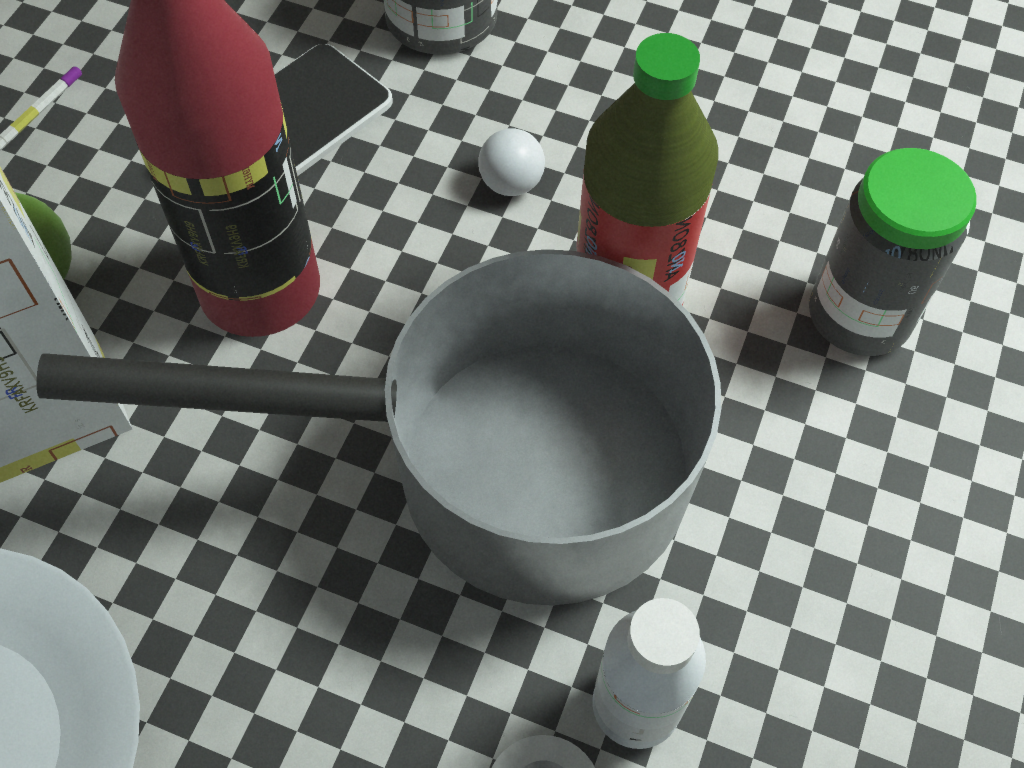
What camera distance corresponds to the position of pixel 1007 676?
0.63 metres

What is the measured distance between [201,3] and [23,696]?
359 millimetres

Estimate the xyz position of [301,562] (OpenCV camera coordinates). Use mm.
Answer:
(-116, 98, 661)

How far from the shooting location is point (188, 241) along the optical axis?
0.66 metres

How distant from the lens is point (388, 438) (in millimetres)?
699

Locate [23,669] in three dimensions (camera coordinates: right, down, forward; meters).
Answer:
(-0.254, 0.149, 0.626)

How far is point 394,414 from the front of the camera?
23.94 inches

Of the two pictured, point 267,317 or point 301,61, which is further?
point 301,61

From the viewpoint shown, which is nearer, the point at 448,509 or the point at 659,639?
the point at 659,639

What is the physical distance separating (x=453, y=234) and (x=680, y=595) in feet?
0.90

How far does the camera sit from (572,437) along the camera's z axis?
69.6 centimetres

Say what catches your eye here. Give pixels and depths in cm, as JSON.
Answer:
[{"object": "pot", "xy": [502, 418], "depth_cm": 70.1}]

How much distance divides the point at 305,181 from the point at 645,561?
1.123 ft

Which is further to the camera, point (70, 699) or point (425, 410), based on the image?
point (425, 410)

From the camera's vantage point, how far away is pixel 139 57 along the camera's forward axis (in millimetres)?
553

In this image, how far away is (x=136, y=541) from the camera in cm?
66.6

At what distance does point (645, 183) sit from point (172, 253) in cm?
32.7

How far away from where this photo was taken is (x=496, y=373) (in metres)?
0.72
